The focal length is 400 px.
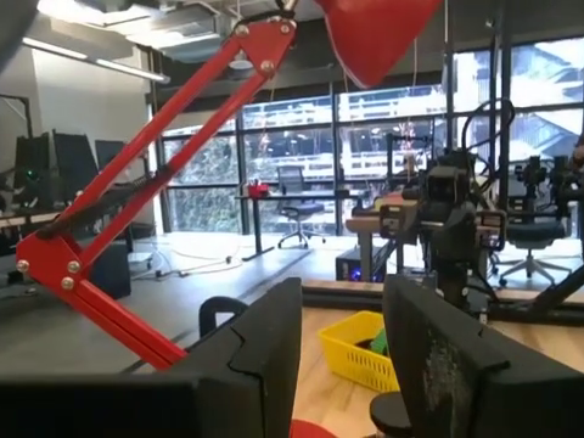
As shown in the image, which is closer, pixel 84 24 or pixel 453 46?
pixel 453 46

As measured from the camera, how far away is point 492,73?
4033 millimetres

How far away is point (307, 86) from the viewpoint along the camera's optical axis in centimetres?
485.4

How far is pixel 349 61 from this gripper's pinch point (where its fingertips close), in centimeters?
25.1

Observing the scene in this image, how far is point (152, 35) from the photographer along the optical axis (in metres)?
4.528

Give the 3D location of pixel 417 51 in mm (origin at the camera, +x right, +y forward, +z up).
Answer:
(1403, 4314, 1860)

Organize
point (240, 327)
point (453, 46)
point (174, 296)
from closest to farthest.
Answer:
point (240, 327) → point (174, 296) → point (453, 46)

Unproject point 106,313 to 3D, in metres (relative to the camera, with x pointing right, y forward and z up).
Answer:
(-0.150, 0.324, -0.076)

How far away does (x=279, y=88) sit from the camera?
16.386 feet

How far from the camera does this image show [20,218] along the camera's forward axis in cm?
317.7

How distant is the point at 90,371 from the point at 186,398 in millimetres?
2774

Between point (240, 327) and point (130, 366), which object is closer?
point (240, 327)

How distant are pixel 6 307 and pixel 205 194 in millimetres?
2591

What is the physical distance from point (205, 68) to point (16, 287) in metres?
4.262

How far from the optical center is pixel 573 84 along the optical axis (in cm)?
385.5

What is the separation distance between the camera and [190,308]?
3.344 meters

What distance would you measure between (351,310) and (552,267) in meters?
3.312

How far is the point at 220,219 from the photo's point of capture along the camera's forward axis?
5469 mm

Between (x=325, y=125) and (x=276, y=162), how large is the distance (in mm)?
776

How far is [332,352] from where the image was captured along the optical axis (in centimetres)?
53.3

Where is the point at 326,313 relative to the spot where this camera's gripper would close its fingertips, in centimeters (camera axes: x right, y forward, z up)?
(5.5, 67.3, -16.8)

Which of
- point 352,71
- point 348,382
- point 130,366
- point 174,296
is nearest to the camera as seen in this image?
point 352,71

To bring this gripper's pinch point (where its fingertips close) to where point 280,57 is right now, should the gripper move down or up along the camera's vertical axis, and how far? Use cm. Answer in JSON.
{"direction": "up", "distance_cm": 14.3}

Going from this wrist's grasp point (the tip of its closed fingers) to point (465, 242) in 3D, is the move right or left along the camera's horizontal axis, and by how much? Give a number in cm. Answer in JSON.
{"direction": "right", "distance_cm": 23.5}

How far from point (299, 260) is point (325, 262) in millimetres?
315

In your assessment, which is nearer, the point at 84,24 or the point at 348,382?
the point at 348,382

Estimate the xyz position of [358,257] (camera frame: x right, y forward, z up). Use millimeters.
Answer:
(460, 2701, -264)
